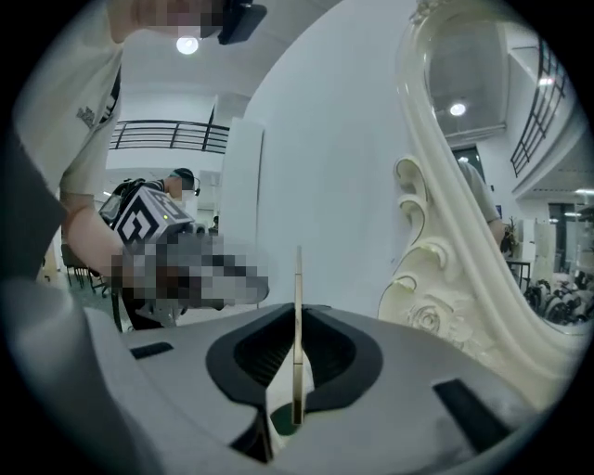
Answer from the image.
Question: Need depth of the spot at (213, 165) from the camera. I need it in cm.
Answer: 283.9 cm

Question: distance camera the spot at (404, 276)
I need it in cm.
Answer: 17.6 cm

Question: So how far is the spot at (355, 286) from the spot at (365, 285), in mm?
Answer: 26 mm

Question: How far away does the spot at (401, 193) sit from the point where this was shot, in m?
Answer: 0.210 m

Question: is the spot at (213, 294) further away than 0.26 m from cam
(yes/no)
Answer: no

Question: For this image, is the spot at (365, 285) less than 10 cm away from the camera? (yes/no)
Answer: no

